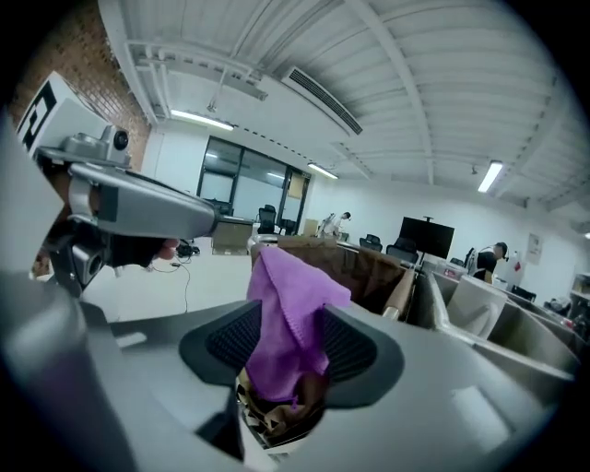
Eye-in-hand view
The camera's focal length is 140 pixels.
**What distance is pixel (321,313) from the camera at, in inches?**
3.6 inches

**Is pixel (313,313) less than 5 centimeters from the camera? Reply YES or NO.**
NO

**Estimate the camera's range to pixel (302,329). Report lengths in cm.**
9.2 centimeters

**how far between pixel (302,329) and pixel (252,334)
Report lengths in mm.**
38 millimeters

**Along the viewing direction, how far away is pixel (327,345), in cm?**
7.6 centimeters

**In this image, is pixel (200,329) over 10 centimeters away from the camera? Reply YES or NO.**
NO

